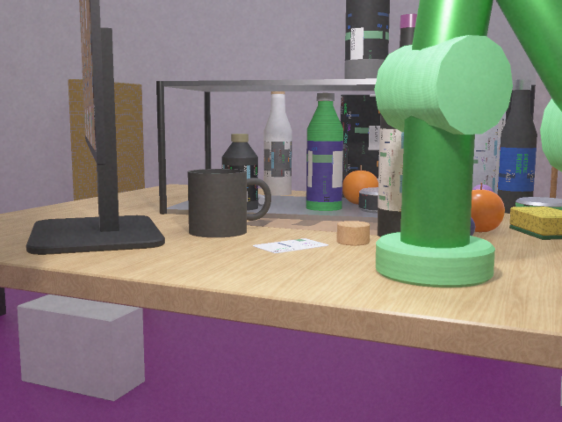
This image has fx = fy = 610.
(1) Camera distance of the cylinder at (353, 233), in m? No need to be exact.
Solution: about 0.8 metres
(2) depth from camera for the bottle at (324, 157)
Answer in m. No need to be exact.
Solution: about 1.0 metres
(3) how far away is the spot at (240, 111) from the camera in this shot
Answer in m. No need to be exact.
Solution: about 3.8 metres
